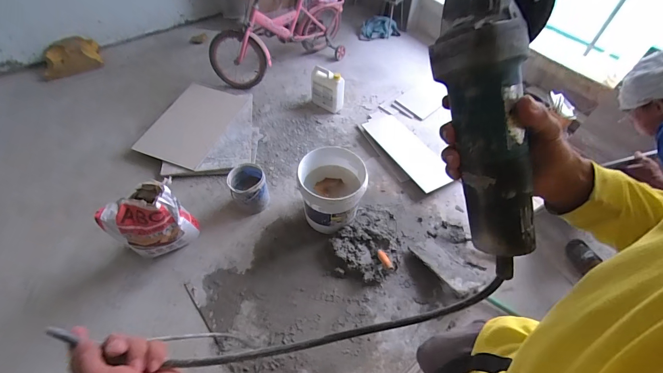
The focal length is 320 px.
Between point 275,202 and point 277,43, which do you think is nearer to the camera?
point 275,202

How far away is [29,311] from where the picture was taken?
130.2 centimetres

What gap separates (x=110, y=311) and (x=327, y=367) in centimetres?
86.0

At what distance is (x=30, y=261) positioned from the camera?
1.431 m

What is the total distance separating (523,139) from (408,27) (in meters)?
2.427

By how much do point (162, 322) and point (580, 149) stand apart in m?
2.217

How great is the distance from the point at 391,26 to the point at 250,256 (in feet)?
6.302

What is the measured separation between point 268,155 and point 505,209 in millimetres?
1571

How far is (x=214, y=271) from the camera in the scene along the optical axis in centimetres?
138.1

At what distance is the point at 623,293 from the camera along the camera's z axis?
242mm

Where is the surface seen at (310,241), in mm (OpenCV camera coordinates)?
(-94, 250, 1450)

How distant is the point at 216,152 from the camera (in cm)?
169.1

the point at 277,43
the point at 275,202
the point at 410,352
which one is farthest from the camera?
the point at 277,43

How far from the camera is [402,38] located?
242.3 centimetres

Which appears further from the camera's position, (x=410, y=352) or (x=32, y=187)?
(x=32, y=187)

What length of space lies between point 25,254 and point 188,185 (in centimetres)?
75.1

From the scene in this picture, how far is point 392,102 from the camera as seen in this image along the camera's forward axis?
202.2cm

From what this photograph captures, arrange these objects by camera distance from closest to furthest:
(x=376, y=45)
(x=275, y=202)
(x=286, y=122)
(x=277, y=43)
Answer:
(x=275, y=202)
(x=286, y=122)
(x=277, y=43)
(x=376, y=45)

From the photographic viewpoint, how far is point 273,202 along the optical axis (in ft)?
5.211

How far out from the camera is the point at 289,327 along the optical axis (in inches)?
49.22

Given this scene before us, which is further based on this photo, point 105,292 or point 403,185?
point 403,185

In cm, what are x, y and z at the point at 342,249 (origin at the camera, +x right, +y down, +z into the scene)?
(4.8, 27.1, 138.1)

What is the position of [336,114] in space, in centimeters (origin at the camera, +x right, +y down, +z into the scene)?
(2.9, -44.7, 198.7)
